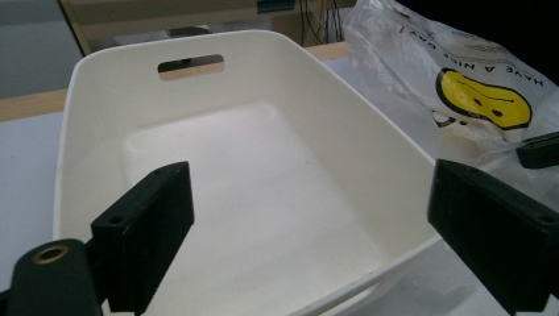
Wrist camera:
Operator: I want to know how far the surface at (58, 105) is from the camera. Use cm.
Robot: 38.3 cm
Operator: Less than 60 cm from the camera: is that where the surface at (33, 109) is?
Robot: yes
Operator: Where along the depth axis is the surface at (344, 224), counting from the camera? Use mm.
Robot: 246 mm
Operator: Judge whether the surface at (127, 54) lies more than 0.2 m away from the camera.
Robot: yes
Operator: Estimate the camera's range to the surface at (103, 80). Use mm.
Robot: 263 mm
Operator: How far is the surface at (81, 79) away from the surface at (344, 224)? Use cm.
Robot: 25.1 cm
